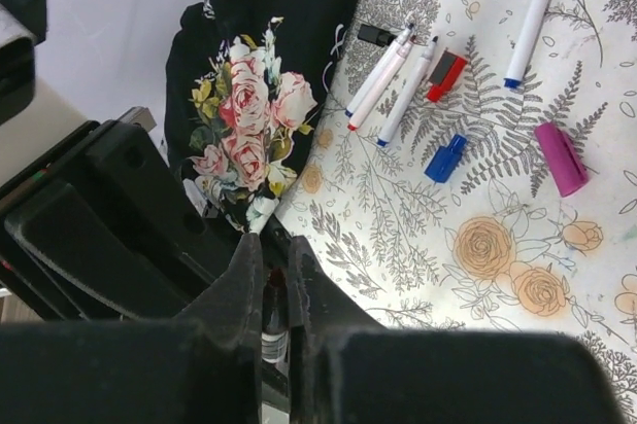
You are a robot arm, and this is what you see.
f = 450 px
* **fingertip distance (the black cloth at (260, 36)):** 34.4 centimeters
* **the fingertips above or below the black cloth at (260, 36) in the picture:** below
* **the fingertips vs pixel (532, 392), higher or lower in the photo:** higher
